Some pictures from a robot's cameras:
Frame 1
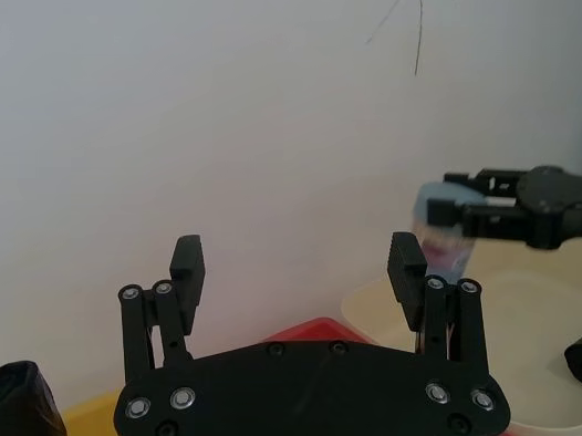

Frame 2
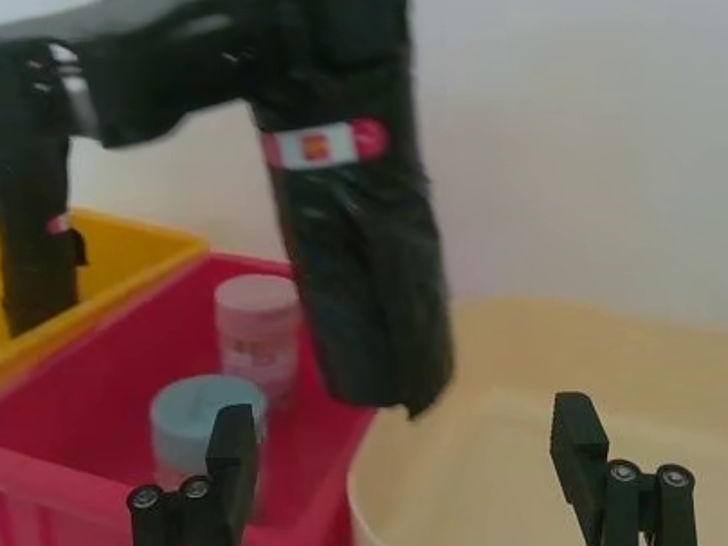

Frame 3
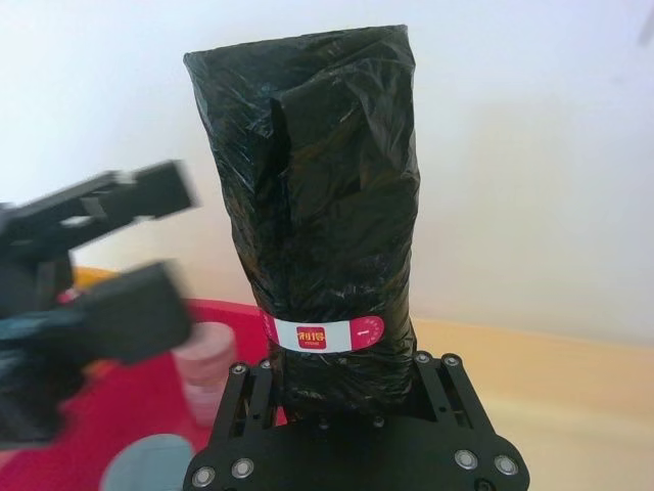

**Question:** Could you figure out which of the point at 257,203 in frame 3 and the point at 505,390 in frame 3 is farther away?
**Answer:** point at 505,390 in frame 3

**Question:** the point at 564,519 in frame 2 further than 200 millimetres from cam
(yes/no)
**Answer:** yes

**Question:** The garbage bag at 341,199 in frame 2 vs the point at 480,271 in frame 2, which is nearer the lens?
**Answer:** garbage bag at 341,199 in frame 2

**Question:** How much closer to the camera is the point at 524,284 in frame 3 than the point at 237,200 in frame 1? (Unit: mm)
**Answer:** 79

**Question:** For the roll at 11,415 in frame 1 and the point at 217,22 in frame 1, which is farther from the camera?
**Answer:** point at 217,22 in frame 1

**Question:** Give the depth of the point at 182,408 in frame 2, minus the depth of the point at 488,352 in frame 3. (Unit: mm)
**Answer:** -52

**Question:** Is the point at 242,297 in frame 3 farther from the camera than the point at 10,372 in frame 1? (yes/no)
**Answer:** yes

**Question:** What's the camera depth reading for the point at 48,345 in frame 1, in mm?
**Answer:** 401

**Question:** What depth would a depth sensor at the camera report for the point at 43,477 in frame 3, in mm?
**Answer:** 278

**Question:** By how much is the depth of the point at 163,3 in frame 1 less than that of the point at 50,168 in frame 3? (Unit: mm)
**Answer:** 162

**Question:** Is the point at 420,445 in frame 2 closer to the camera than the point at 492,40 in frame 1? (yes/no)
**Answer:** yes

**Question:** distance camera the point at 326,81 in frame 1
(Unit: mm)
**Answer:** 466

